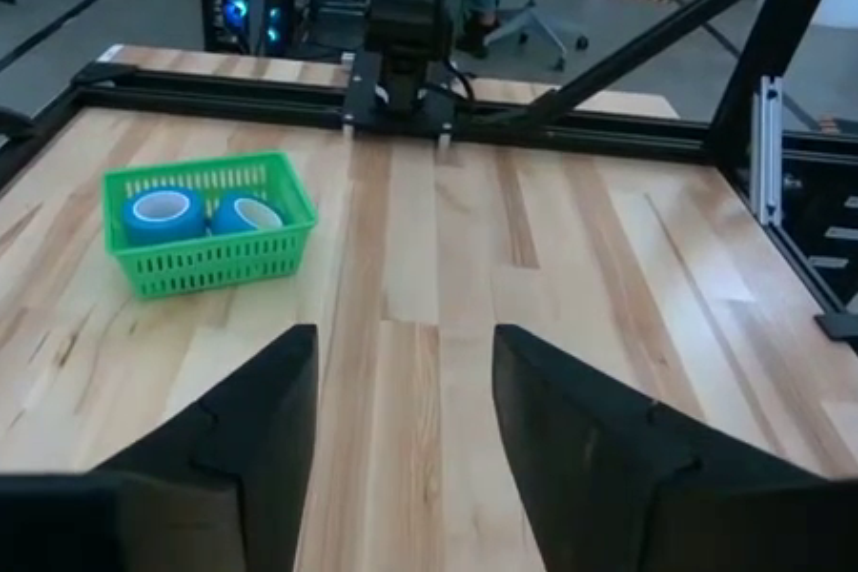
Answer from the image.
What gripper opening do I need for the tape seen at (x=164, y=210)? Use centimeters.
around 5.9 centimetres
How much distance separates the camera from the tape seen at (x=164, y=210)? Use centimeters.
around 48.2 centimetres
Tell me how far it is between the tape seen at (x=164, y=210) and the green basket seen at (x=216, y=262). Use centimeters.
around 6.5 centimetres
